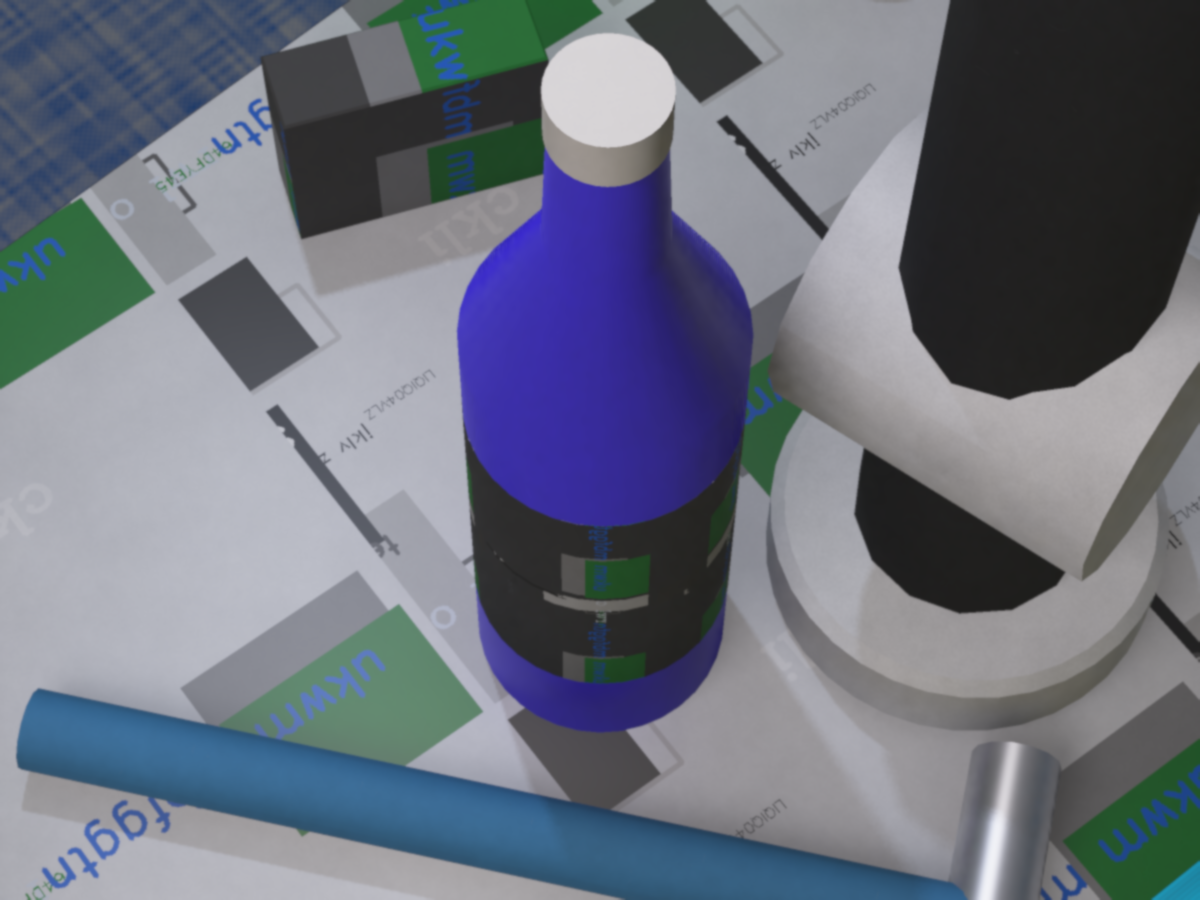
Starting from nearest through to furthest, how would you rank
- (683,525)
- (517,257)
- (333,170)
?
(517,257)
(683,525)
(333,170)

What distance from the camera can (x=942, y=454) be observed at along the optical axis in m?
0.83

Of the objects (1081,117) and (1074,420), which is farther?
(1074,420)

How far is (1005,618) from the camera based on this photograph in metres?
0.94

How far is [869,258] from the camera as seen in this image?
825 millimetres

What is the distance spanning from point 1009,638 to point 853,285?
158 millimetres

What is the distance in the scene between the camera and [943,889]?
91.4 cm

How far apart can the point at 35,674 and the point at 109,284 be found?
13.7 centimetres

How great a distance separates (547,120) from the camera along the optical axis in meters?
0.71

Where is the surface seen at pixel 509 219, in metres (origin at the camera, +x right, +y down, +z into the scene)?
(-0.030, -0.076, 1.038)

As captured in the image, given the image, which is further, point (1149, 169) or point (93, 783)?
point (93, 783)

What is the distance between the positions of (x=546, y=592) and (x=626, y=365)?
0.12 metres

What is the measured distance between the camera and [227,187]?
41.07 inches

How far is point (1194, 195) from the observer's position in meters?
0.75

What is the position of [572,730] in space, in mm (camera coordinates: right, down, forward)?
(-8, 85, 960)

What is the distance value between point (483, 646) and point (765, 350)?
138mm

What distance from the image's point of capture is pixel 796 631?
3.163 ft

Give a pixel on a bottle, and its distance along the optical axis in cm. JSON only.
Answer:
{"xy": [604, 412], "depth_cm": 78.1}
